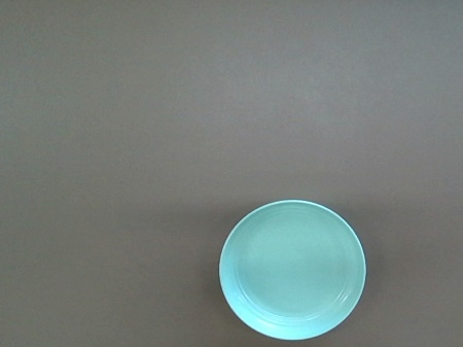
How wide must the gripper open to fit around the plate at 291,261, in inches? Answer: 7.8 in wide.
